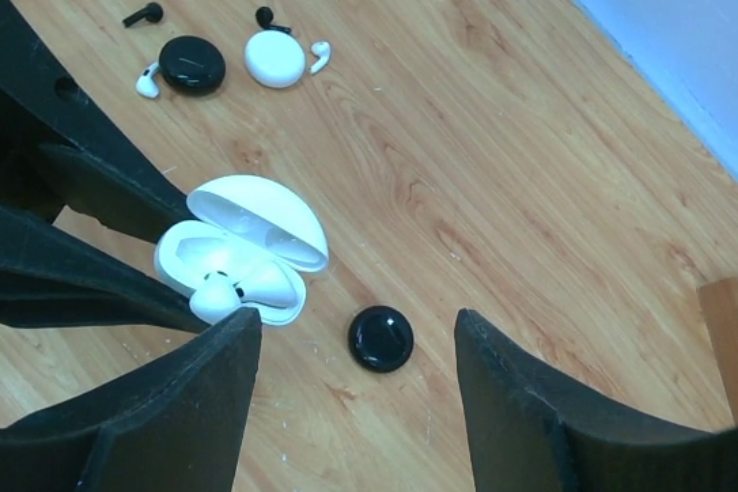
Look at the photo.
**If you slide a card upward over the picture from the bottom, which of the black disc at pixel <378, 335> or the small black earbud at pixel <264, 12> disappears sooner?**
the black disc

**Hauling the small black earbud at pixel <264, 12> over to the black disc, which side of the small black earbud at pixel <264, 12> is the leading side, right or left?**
right

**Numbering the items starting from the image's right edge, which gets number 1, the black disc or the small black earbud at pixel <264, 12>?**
the black disc

